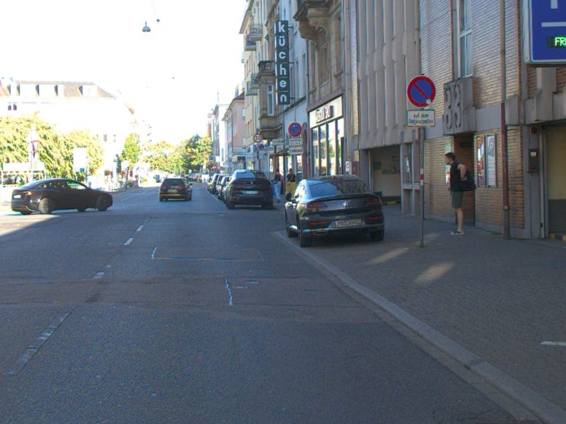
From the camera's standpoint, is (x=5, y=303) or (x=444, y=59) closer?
(x=5, y=303)

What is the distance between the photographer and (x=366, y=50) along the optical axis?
31.6m

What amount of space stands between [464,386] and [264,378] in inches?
60.1

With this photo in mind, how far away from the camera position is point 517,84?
17448mm

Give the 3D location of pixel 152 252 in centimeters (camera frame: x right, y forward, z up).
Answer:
(-262, 1723, -78)

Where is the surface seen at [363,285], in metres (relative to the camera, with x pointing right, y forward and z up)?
(1.15, 12.60, -1.00)

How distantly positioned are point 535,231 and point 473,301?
7.47m

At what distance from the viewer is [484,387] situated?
6.86 m

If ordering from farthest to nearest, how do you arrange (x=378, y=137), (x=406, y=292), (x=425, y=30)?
1. (x=378, y=137)
2. (x=425, y=30)
3. (x=406, y=292)

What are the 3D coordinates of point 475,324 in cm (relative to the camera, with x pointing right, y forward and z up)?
(197, 916, -110)

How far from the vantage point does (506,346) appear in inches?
318

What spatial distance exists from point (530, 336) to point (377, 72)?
70.5 feet

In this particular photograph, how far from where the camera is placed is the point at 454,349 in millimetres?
8026

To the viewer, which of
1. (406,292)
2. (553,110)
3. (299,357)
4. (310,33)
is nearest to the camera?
(299,357)

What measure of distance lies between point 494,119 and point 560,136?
164 centimetres

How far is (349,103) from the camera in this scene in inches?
1359

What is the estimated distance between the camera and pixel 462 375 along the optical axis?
7063mm

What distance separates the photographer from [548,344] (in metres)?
7.94

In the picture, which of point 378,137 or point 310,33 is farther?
point 310,33

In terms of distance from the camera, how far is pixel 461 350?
7.97 meters

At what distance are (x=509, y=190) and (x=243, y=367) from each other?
38.2 feet

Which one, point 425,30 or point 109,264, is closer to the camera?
point 109,264

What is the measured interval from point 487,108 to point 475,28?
1843 mm
